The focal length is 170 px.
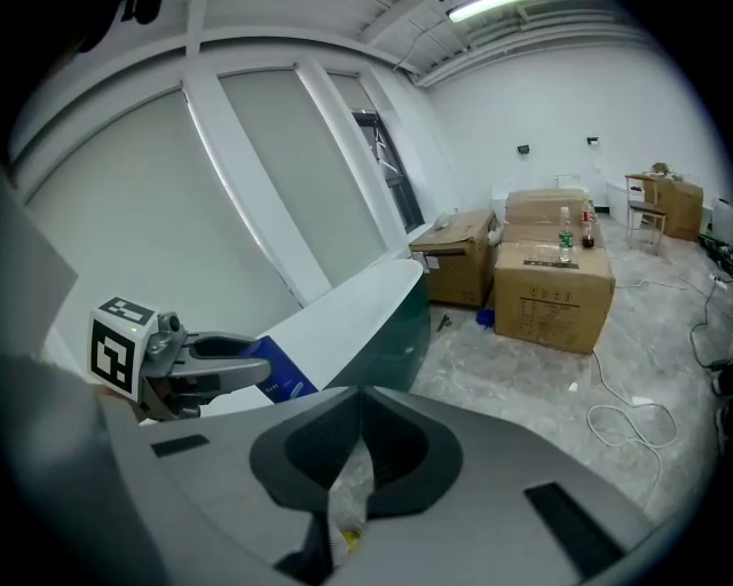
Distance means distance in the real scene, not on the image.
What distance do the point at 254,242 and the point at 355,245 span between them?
79.0 centimetres

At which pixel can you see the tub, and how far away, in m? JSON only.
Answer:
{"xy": [355, 301], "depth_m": 1.183}

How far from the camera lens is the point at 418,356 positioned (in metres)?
0.902

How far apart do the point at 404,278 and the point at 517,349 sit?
2.589 ft

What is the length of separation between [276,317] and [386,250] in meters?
1.172

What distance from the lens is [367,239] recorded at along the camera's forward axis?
1521mm

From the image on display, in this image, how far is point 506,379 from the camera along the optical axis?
674 millimetres

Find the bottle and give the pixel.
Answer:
[566,238]

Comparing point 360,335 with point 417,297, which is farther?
point 360,335

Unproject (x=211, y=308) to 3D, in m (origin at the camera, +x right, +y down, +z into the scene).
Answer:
(-0.950, 0.055, 0.864)

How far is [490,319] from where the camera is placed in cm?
98.5

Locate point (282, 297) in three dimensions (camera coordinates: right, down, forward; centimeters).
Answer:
(-57.9, -1.7, 114.2)

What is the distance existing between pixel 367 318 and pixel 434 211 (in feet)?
5.295

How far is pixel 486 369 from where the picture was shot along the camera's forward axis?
30.56 inches

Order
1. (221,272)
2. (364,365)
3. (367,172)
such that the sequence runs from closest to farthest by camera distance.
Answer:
(364,365)
(221,272)
(367,172)

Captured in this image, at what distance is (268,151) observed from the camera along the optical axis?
0.898 m

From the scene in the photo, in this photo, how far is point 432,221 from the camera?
2.014m

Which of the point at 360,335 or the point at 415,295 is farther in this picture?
the point at 360,335

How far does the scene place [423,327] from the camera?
893mm
